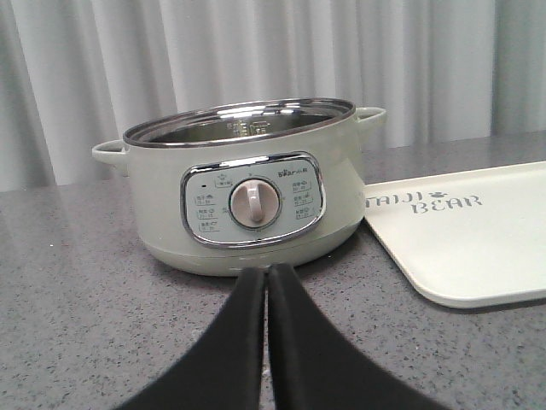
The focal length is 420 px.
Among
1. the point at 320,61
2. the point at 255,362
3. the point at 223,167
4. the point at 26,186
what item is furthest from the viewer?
the point at 26,186

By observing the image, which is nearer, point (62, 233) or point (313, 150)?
point (313, 150)

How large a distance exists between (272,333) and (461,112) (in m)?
0.782

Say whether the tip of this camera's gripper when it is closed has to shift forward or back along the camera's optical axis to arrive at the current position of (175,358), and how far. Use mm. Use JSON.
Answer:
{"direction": "forward", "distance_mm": 178}

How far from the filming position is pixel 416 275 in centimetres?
34.2

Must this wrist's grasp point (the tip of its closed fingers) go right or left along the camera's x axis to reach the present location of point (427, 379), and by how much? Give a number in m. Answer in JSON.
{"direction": "right", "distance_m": 0.098}

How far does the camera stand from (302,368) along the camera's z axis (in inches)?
2.75

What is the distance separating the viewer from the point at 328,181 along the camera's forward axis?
0.360m

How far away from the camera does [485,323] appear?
11.55 inches

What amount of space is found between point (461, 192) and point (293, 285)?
468mm

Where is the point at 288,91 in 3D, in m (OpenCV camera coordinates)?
(0.048, -0.179, 0.790)

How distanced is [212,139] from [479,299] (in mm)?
340

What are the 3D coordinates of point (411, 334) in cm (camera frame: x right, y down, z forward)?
(10.2, 10.0, 29.2)

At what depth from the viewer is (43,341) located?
33.7 centimetres

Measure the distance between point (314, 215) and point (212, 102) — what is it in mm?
498

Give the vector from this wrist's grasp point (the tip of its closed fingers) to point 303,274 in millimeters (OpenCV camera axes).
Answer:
(36, 48, 262)

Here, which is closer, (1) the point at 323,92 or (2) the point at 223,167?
(2) the point at 223,167

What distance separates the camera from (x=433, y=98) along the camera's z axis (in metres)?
0.786

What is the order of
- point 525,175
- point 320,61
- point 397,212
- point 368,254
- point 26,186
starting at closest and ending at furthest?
point 368,254 → point 397,212 → point 525,175 → point 320,61 → point 26,186

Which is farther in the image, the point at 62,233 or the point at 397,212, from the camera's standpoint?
the point at 62,233

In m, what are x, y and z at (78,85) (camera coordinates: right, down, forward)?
(-0.343, -0.190, 0.793)

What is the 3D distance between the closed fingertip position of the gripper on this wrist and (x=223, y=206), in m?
0.215

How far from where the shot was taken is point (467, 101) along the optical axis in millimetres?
765

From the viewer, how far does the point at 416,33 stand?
73.6cm

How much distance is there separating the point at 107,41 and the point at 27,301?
1.625 ft

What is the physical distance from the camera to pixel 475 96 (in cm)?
75.8

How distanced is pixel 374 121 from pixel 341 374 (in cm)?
37.8
